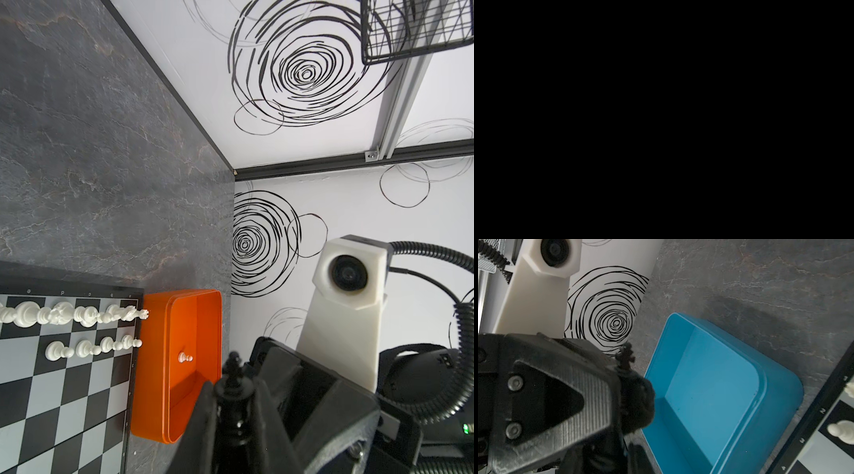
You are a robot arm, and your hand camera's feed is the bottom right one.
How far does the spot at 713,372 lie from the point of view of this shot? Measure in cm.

Depth: 38.1 cm.

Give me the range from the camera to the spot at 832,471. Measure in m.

The depth is 0.248 m.

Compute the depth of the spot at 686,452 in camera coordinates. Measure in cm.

Its depth is about 39.7 cm.

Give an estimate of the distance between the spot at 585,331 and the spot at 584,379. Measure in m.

I get 0.593 m.

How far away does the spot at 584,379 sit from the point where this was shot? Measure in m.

0.090 m, roughly.

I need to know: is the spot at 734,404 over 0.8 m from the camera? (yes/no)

No.

